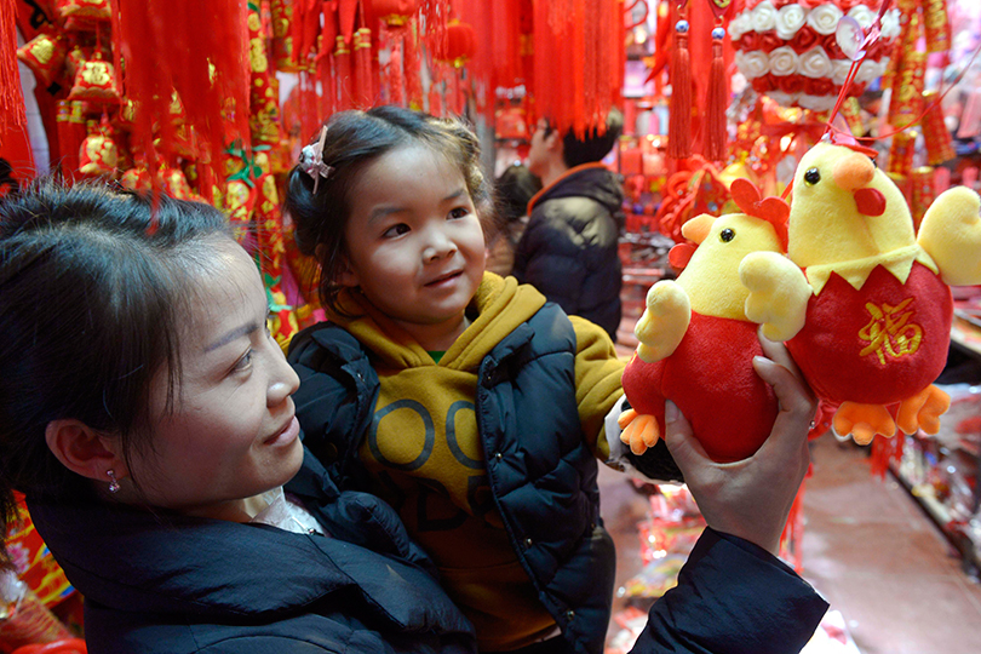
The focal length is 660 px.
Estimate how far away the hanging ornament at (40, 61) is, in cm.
89.4
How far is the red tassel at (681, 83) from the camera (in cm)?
91.3
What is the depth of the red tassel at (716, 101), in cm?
90.6
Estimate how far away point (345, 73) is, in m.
1.261
